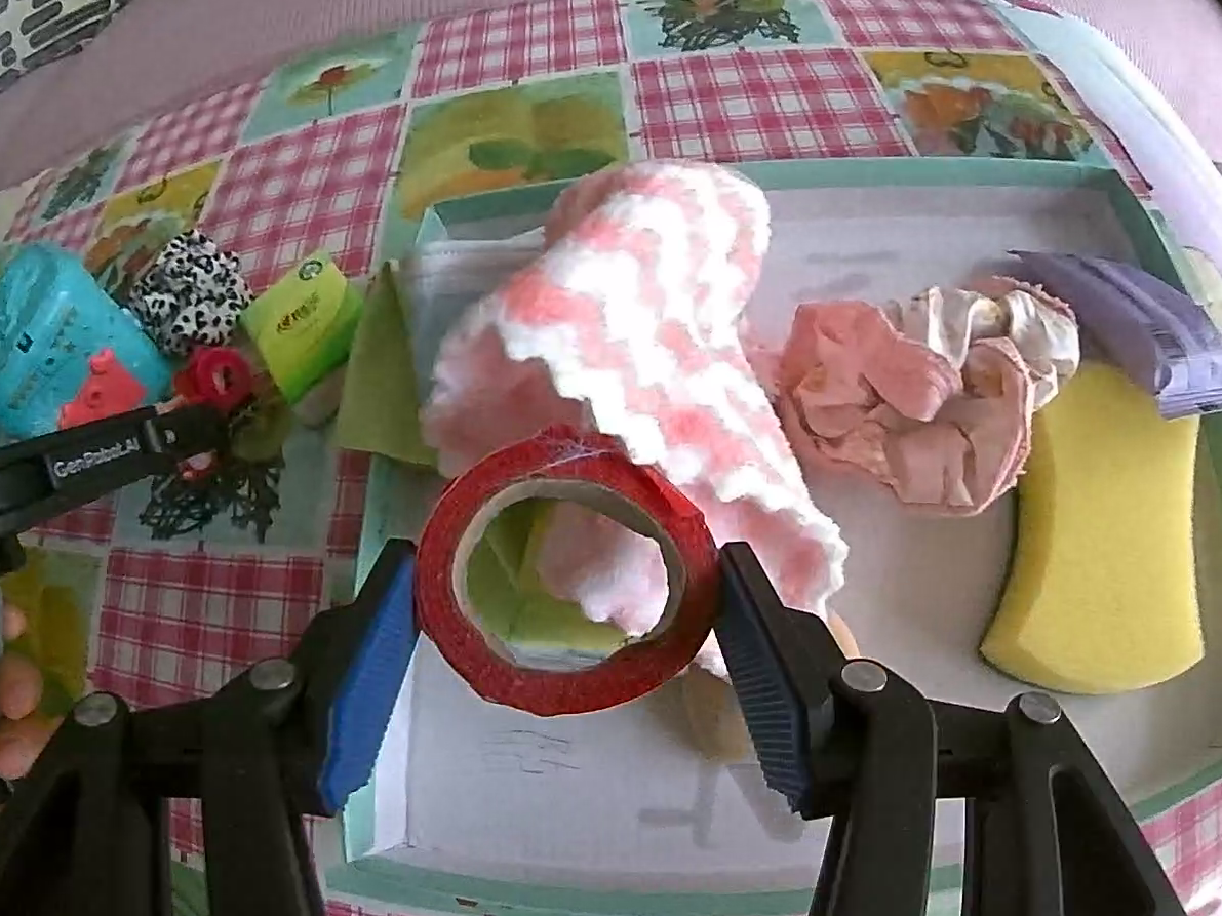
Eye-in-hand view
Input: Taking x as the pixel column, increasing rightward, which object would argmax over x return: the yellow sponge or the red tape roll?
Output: the yellow sponge
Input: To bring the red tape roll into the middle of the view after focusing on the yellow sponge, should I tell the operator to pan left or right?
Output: left
